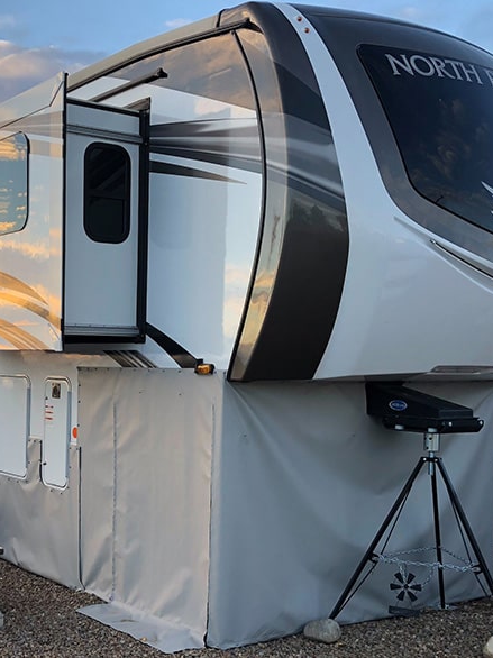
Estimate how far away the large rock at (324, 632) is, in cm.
463.3
